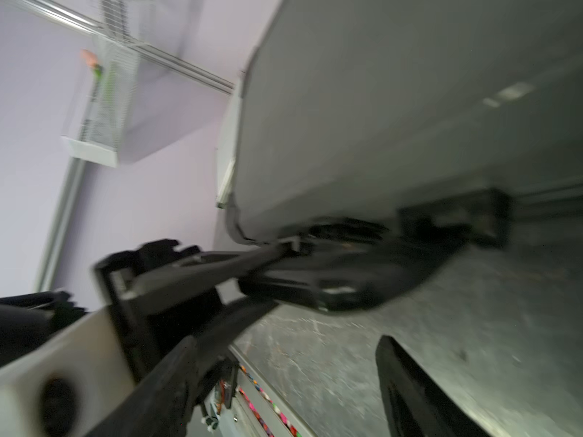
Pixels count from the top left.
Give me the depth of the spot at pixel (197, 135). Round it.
82 centimetres
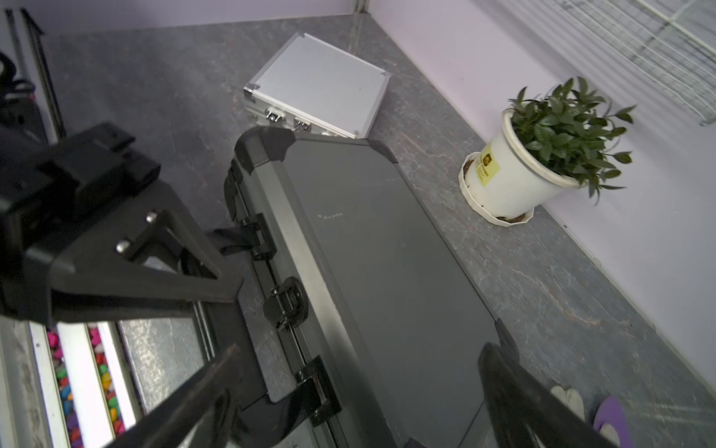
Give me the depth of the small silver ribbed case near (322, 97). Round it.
43 centimetres
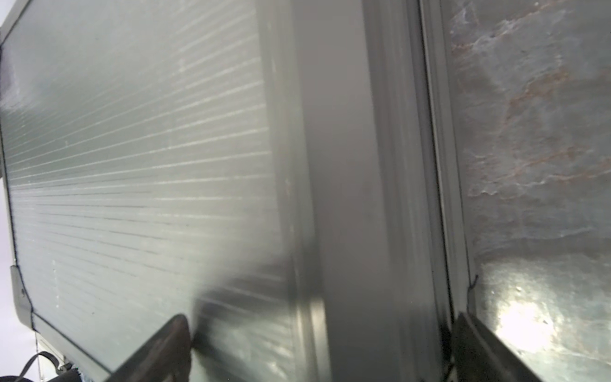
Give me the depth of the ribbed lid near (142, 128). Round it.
10 centimetres
